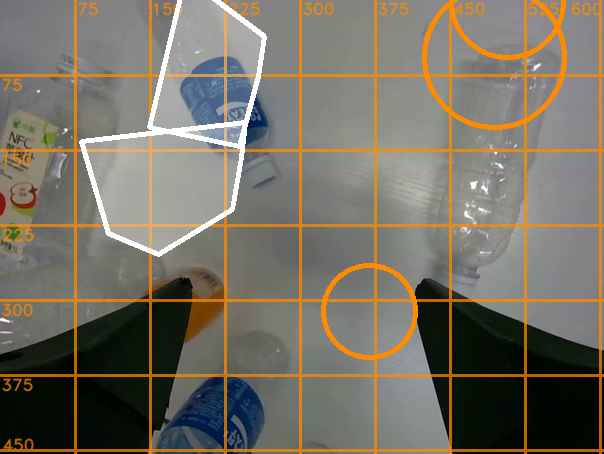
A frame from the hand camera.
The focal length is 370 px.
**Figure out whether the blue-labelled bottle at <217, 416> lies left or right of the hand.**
Left.

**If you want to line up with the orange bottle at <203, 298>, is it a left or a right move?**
Left.

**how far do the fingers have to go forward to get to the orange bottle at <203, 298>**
10.7 cm.

